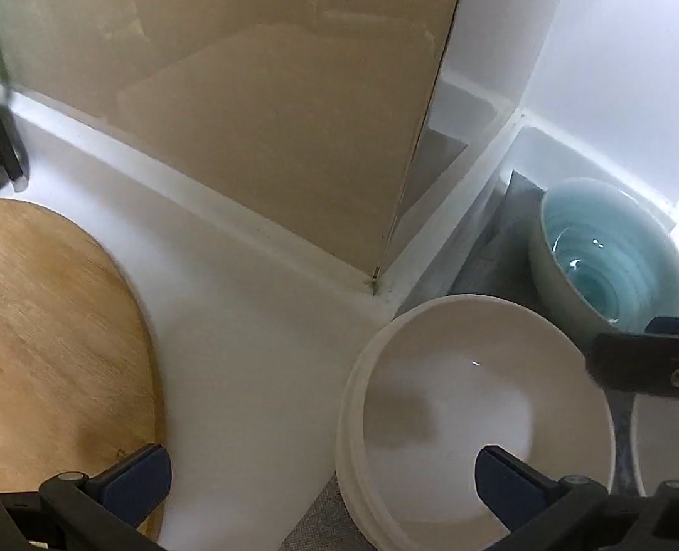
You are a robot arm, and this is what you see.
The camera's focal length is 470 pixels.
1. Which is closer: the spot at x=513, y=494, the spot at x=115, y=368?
Pretty sure it's the spot at x=513, y=494.
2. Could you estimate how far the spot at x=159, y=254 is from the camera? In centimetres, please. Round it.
Estimated at 25 cm.
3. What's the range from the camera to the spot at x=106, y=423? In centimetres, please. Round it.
18 cm, roughly.
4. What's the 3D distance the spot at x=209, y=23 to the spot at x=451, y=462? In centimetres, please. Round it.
Roughly 21 cm in a straight line.
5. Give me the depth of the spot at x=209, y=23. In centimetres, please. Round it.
The spot at x=209, y=23 sits about 15 cm away.
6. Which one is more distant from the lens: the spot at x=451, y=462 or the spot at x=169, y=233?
My answer is the spot at x=169, y=233.
